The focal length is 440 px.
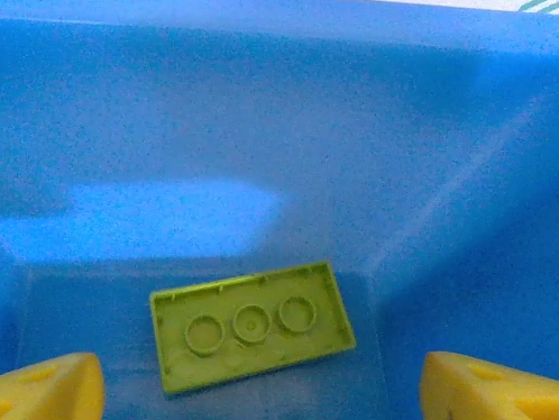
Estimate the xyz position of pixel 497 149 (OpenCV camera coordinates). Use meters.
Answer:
(0.049, -0.013, 0.101)

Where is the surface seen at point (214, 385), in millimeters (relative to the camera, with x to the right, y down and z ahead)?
(-21, 58, 144)

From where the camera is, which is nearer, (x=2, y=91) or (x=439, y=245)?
(x=2, y=91)

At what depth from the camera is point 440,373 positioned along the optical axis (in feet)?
0.282

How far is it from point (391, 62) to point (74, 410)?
3.41 inches

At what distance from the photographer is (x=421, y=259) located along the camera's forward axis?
0.135 m

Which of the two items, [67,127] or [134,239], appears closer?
[67,127]

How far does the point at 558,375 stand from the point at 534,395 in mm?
21

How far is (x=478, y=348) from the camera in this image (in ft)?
0.364

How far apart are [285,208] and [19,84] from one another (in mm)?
74

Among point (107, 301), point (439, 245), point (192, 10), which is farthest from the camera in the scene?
point (107, 301)

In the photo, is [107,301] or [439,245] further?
[107,301]

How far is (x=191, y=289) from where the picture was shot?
14.9 centimetres

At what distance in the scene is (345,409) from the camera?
148mm

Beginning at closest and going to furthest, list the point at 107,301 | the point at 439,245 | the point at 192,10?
the point at 192,10
the point at 439,245
the point at 107,301

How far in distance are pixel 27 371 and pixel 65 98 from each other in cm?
5.2

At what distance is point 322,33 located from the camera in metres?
0.076

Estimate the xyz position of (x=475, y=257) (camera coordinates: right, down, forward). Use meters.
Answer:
(0.048, 0.012, 0.111)

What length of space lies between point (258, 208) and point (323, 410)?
0.073m

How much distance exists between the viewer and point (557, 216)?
0.087 meters

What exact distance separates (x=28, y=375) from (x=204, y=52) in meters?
0.066

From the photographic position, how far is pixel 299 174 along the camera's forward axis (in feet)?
0.373

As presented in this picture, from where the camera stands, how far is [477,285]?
11.1 cm
